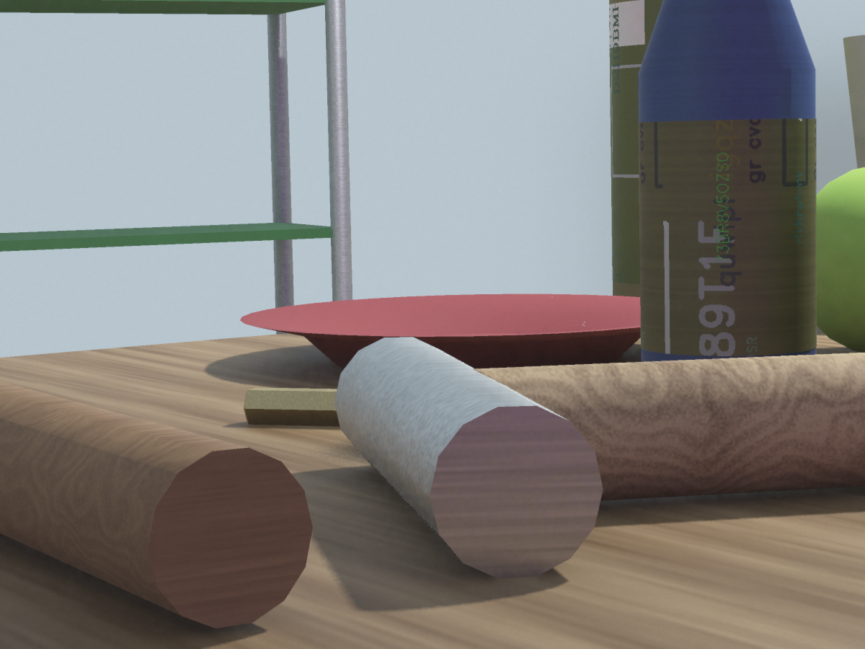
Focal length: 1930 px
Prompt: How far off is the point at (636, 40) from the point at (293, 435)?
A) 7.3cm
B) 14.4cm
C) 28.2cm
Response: C

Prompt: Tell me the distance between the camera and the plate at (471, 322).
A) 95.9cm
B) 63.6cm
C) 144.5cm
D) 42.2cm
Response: B

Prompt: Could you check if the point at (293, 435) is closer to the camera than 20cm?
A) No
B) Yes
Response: A

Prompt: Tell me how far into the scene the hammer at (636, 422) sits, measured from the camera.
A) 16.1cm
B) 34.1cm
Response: B

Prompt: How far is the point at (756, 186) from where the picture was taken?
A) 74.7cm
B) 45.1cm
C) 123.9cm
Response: B

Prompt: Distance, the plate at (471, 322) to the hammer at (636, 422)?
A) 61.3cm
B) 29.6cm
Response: B

